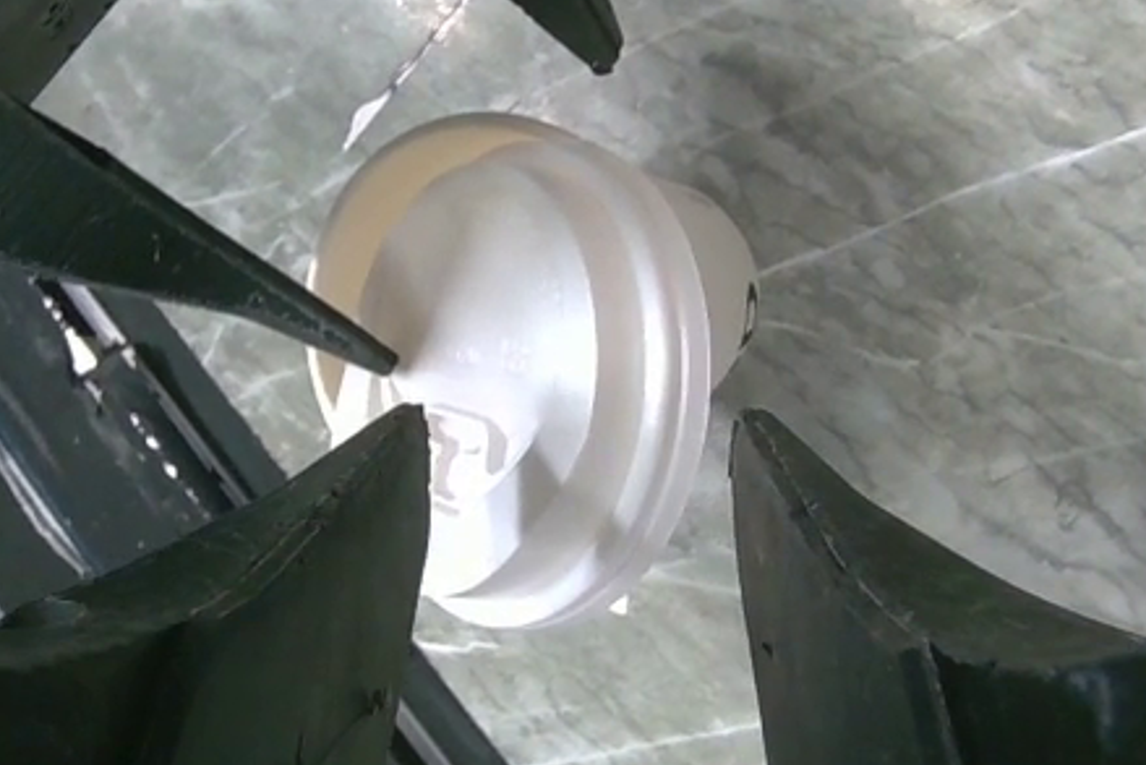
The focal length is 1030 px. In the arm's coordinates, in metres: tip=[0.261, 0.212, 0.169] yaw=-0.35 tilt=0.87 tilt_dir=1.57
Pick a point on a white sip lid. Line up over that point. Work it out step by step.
White sip lid: pixel (562, 296)
Spot straight below the gripper: (625, 408)
Gap right in the image ≈ -0.013 m
Gap up in the image ≈ 0.018 m
Image right, in the arm's axes = (cos(yaw), sin(yaw)) = (cos(-0.35), sin(-0.35)) = (0.939, -0.343)
Image up, in the arm's axes = (-sin(yaw), cos(yaw)) = (0.343, 0.939)
Move = gap right * image right + gap up * image up = -0.013 * (0.939, -0.343) + 0.018 * (0.343, 0.939) = (-0.006, 0.021) m
Target = tip + move = (0.261, 0.212) + (-0.006, 0.021) = (0.255, 0.233) m
Distance to move = sqrt((-0.006)^2 + 0.021^2) = 0.022 m
Lined up already (within 0.02 m)? 0.022 >= 0.02, so no
